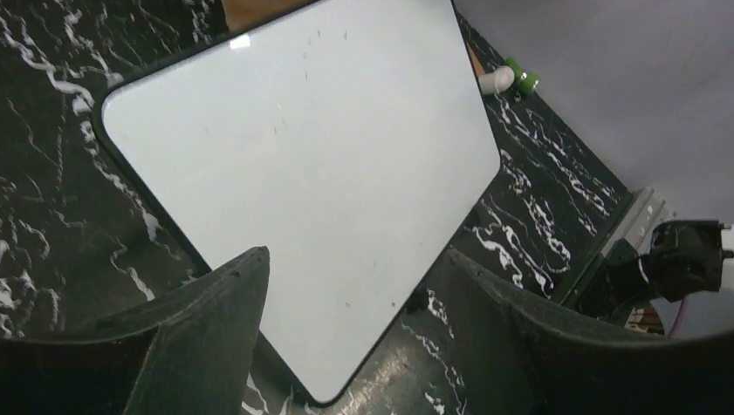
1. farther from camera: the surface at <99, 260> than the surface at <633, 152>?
no
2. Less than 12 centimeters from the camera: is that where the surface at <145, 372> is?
yes
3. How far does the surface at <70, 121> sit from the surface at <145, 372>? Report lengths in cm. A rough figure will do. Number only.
42
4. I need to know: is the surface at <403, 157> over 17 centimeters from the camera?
yes
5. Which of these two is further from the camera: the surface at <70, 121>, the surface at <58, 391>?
surface at <70, 121>
